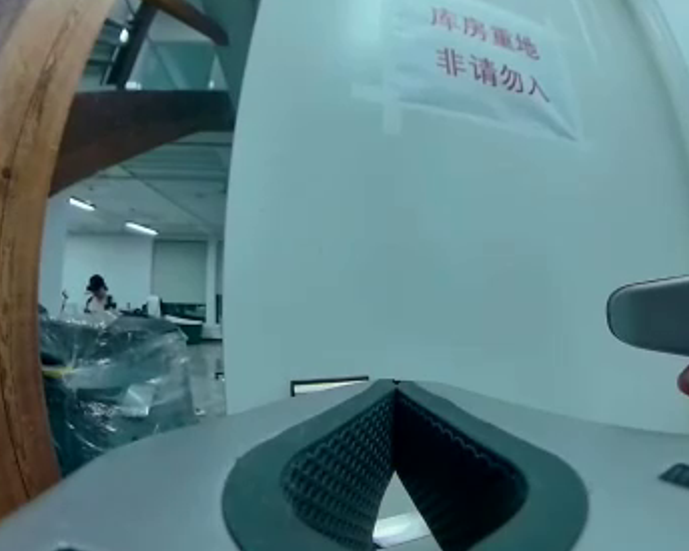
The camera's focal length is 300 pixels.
Could you estimate how far pixel (x=129, y=281) is from the camera, in centimetres? No need to be exact. Digits only.
315

I'm wondering how far pixel (x=129, y=281) is from pixel (x=143, y=51). In centimetres, please. No need to be exact. Digits only.
246

What distance separates pixel (x=441, y=5) from pixel (x=497, y=313), in centimetres? No need to be exact. Digits only.
40

Estimate the camera's range to pixel (x=143, y=51). In centimetres, please. No need to be exact. Digits only.
238

Estimate depth: pixel (x=441, y=5). In centimetres, please. No need to be exact. Digits only.
29

Need depth of pixel (x=497, y=313) from the camera. In centimetres, please. No need to be exact. Digits only.
29

